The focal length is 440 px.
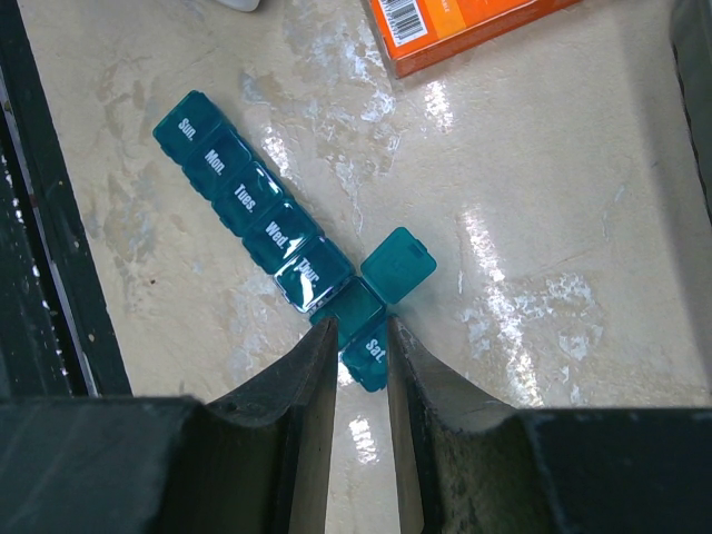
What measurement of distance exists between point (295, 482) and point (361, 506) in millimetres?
218

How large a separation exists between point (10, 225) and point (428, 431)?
1.142 ft

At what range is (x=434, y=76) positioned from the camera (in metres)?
0.253

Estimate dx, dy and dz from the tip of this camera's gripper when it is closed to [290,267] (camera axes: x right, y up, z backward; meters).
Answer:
(-0.040, 0.021, -0.095)

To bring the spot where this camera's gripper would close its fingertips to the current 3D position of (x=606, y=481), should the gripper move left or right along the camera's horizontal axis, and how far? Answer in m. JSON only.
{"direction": "right", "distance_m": 0.019}

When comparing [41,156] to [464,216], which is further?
[41,156]

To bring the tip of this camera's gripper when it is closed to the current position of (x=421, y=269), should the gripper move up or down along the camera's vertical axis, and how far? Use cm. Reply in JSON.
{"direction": "up", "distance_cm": 2.0}

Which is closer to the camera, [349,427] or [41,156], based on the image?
[349,427]

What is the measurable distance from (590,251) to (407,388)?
191 millimetres

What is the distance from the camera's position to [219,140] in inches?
9.89

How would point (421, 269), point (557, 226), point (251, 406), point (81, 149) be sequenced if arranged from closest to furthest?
point (251, 406)
point (421, 269)
point (557, 226)
point (81, 149)

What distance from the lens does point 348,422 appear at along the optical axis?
265 millimetres

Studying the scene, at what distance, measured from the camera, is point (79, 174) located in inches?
11.52

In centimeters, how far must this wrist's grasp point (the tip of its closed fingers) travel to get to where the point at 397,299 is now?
8.7

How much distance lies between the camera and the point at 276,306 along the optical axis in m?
0.271

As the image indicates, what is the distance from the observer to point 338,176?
264 millimetres

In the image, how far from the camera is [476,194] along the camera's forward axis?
251mm

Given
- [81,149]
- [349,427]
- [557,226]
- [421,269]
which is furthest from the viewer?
[81,149]

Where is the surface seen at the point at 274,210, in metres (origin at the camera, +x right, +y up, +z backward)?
(-0.051, 0.035, -0.246)

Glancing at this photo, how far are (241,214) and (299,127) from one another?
6.6cm

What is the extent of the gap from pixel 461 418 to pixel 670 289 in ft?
0.744

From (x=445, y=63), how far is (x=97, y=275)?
26.2 centimetres

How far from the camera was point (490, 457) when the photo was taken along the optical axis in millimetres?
45

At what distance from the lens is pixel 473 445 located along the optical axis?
0.152 feet

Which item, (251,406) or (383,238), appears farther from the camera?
(383,238)

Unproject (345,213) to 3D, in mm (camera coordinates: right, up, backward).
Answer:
(-12, 36, -263)

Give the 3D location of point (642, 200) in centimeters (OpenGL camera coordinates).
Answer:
(15.1, 4.0, -23.6)
